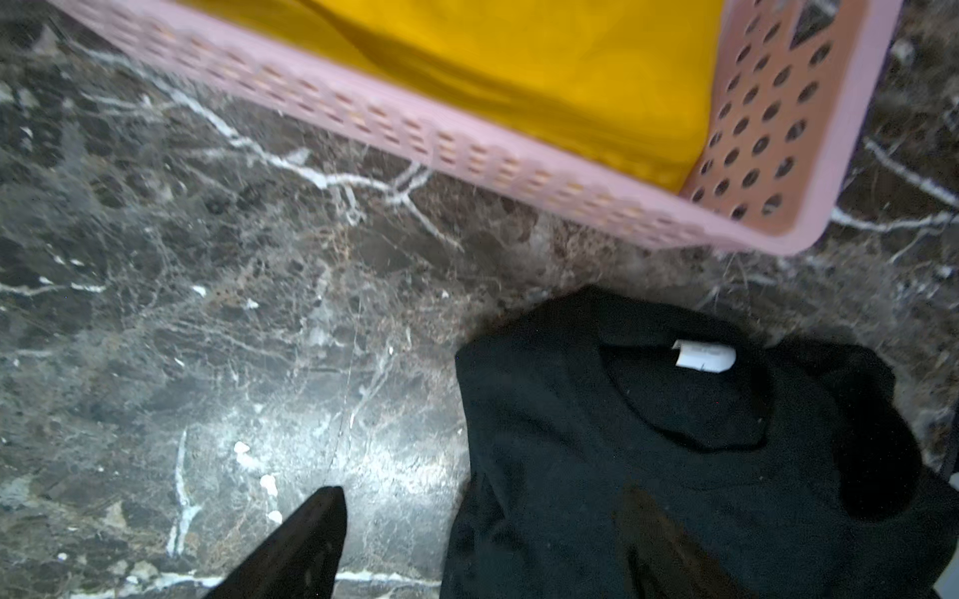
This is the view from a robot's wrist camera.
In this image, the basket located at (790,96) sits on the gripper's right.
In the gripper frame, the vertical correction needed to align with the basket is 3.9in up.
The up/down move of the end effector in its own frame that lines it up with the yellow shirt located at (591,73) is 4.4in up.
The forward distance from the fingertips along the approach axis to the basket is 4.0in.
